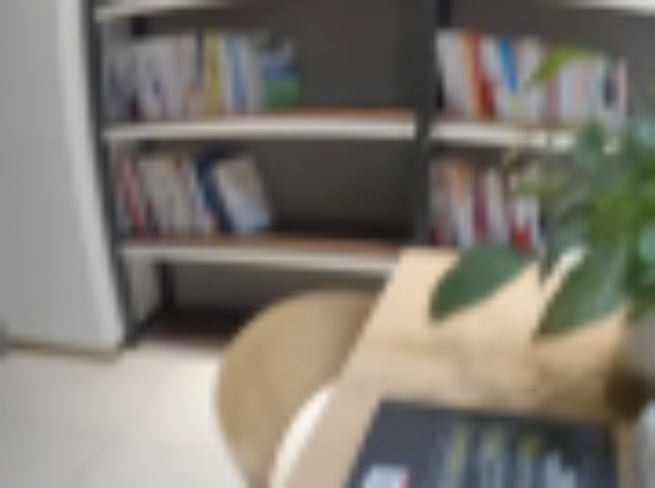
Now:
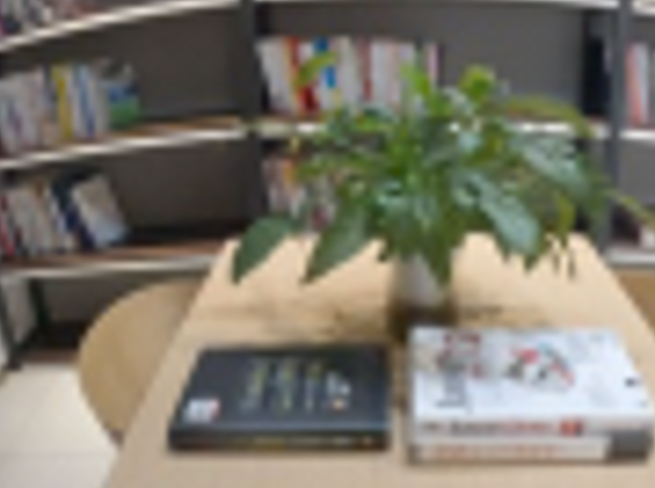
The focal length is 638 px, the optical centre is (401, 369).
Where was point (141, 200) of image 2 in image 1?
[290, 187]
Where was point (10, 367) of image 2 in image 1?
[127, 346]
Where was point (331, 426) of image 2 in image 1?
out of view
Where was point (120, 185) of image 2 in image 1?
[268, 169]
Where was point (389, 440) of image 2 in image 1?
out of view
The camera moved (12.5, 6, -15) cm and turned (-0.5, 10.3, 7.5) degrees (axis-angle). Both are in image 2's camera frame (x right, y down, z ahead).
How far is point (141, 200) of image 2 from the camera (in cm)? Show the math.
Same point in image 1: (290, 187)
Lens distortion: too large to triangulate
Estimated depth: about 224.4 cm
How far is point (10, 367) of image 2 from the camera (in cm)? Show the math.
Same point in image 1: (127, 346)
Lens distortion: too large to triangulate
Estimated depth: about 226.3 cm
